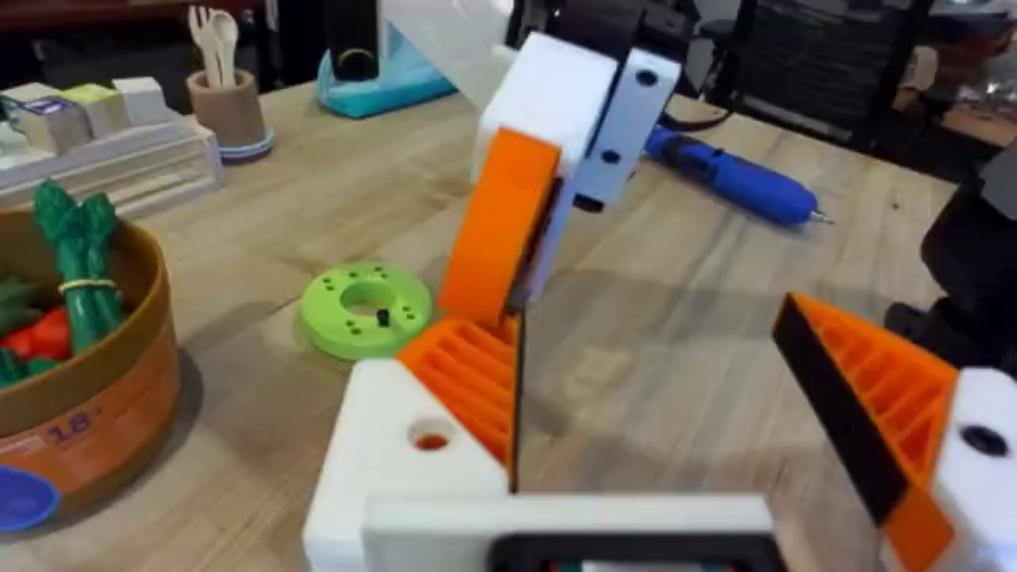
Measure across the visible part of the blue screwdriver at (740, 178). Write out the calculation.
True size ≈ 4.3 cm
Edge pixels: (730, 200), (749, 162)
Size in pixels = √((749 − 730)² + (200 − 162)²) = 42 px
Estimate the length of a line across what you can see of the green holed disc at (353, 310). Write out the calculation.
True size ≈ 8.6 cm
Edge pixels: (301, 310), (431, 310)
Size in pixels = 431 − 301 = 130 px
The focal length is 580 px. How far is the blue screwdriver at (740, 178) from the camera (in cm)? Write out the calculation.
Distance from the camera = focal length × true size ÷ size in pixels = 580 × 4.3 ÷ 42 = 59.4 cm
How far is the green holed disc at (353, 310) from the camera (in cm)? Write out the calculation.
Distance from the camera = focal length × true size ÷ size in pixels = 580 × 8.6 ÷ 130 = 38.4 cm
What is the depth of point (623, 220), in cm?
57.4
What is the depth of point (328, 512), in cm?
9.3
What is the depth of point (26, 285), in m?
0.306
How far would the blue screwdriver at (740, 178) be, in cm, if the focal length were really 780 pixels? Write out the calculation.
Distance from the camera = focal length × true size ÷ size in pixels = 780 × 4.3 ÷ 42 = 79.9 cm
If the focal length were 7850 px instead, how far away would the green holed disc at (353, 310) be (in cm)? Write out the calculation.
Distance from the camera = focal length × true size ÷ size in pixels = 7850 × 8.6 ÷ 130 = 519.3 cm
